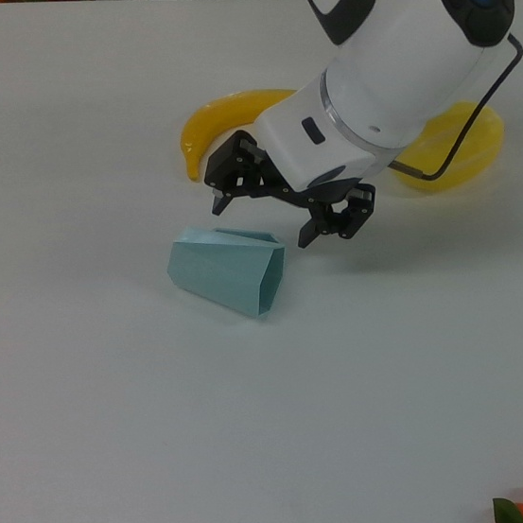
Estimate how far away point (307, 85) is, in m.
0.636
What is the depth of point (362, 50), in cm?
58.3
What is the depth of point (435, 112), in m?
0.605
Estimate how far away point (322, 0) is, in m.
0.596
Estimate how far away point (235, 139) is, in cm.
72.3
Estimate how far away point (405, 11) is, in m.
0.547
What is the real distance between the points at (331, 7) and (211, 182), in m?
0.217
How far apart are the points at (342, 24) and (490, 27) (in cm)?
10.8
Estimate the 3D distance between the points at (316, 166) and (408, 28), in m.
0.124
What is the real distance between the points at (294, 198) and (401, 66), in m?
0.221
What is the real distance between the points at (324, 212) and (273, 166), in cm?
7.9
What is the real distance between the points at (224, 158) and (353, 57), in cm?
17.9
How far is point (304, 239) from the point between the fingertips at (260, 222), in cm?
4.6
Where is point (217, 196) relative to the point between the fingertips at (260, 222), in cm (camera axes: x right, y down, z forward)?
-3.5, -2.0, -4.4
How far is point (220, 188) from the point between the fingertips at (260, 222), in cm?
6.8
